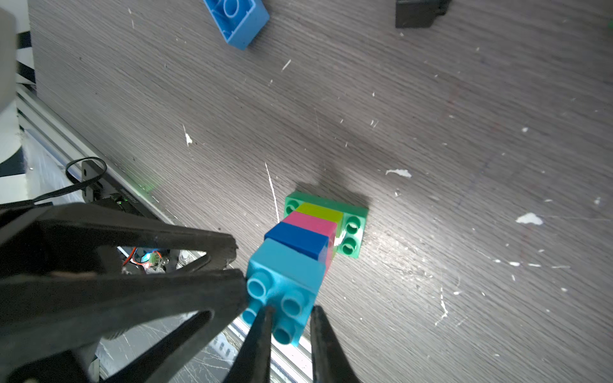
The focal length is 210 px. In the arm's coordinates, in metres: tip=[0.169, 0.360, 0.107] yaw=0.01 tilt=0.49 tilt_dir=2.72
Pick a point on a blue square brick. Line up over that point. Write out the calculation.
Blue square brick: at (309, 242)
Where the gripper would land: (296, 315)
Error right in the image ~ -0.005 m (as if seen from straight overhead; perspective puts the point's pixel right of the landing spot)
Error up in the image ~ 0.021 m
Image right, in the arm's axes = (cos(yaw), sin(yaw)) = (cos(0.01), sin(0.01)) = (1.000, 0.010)
Image up, in the arm's axes = (-sin(yaw), cos(yaw)) = (-0.010, 1.000)
Move = error right * image right + error up * image up = -0.005 * (1.000, 0.010) + 0.021 * (-0.010, 1.000) = (-0.005, 0.021) m
Target = tip + move = (0.169, 0.360) + (-0.005, 0.021) = (0.164, 0.381) m
Distance to move = sqrt((-0.005)**2 + 0.021**2) = 0.022 m
Already lined up (within 0.02 m)? 0.022 >= 0.02, so no
